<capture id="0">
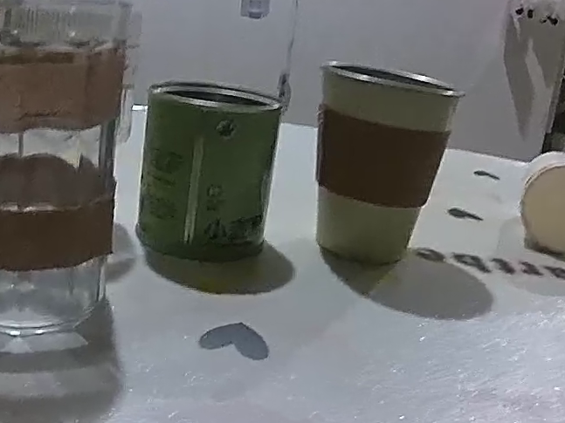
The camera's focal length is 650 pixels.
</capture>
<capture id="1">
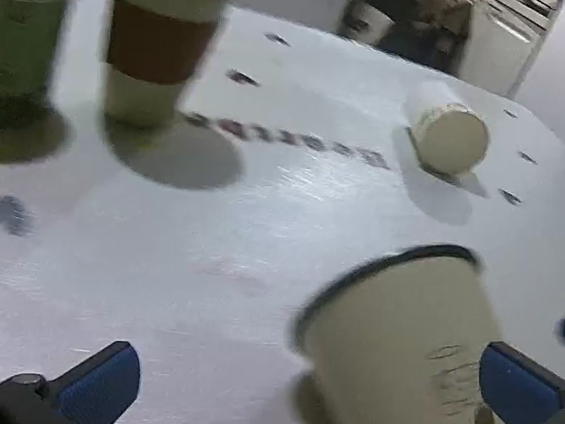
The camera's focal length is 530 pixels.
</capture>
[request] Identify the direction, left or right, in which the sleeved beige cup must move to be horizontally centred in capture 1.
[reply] left
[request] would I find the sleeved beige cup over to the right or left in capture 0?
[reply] right
